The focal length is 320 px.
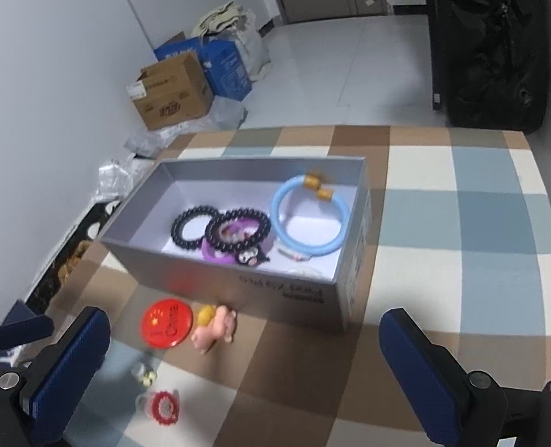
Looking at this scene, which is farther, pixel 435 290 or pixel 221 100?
pixel 221 100

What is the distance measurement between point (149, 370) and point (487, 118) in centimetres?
52.5

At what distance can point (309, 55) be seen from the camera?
1.649 m

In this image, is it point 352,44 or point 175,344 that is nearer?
point 175,344

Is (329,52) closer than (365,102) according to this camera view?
No

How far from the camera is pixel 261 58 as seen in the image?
61.17 inches

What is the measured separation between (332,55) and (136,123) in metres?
1.091

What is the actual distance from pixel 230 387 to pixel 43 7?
1.232 m

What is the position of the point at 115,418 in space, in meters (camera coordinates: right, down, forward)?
(-0.111, 0.142, 0.180)

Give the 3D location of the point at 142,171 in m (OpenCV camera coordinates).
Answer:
(-0.474, -0.186, 1.081)

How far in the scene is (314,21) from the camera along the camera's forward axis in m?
2.146

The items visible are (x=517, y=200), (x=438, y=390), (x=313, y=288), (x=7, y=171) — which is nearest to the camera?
(x=438, y=390)

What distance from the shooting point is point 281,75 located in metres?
1.540

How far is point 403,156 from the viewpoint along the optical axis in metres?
0.290

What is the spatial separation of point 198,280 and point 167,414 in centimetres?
9.3

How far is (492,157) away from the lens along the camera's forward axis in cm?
25.3

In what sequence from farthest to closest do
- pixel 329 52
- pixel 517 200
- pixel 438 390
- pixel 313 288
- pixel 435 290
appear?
pixel 329 52 > pixel 517 200 > pixel 435 290 > pixel 313 288 > pixel 438 390

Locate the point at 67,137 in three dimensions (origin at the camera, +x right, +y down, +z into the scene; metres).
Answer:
(-0.711, -0.299, 0.920)

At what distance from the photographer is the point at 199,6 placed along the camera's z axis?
4.774 ft

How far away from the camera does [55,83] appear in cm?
83.3

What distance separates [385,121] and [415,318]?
1015 mm

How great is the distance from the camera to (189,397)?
0.609ft

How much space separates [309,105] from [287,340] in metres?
1.201
